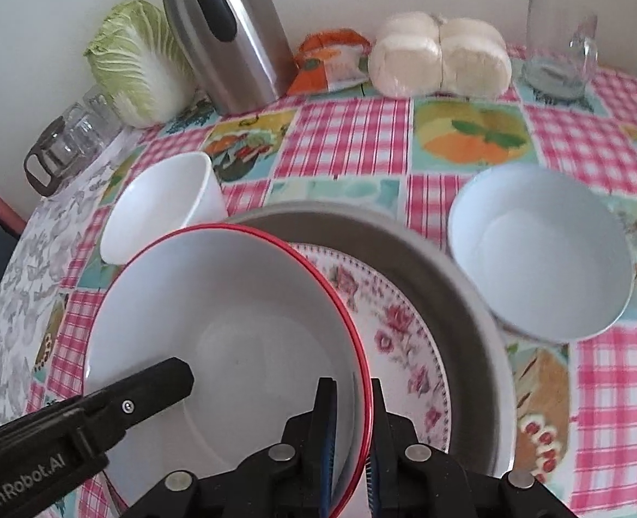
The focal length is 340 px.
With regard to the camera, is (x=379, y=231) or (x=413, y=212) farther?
(x=413, y=212)

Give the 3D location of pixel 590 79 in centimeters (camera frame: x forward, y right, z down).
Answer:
(28.9, 35.0, -25.8)

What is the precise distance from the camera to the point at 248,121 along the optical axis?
0.39 m

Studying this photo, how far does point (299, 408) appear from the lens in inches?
5.14

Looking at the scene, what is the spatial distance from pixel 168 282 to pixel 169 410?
61 millimetres

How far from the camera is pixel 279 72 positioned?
1.240 ft

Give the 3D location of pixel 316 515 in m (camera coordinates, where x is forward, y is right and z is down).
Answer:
(0.058, -0.002, 0.056)

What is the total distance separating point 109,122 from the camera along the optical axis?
0.49 meters

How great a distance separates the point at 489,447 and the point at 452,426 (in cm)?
1.9

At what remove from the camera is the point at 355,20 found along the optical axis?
42.9cm

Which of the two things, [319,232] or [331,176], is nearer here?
[319,232]

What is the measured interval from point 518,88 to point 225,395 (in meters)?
0.41

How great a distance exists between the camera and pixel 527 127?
0.856 ft

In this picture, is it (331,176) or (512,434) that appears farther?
(331,176)

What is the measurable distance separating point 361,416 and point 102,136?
2.072 feet

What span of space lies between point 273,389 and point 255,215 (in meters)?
0.11

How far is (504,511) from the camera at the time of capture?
0.162ft

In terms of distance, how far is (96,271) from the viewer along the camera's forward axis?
0.33m

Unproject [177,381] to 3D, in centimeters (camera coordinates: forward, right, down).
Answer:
(13.3, -6.4, 5.3)

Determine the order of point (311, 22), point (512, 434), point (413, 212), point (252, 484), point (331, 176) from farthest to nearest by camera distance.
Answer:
point (311, 22)
point (331, 176)
point (413, 212)
point (512, 434)
point (252, 484)

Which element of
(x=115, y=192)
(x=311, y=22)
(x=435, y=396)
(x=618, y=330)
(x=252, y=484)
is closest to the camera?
(x=252, y=484)

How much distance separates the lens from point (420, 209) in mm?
247

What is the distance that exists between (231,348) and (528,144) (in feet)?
0.96
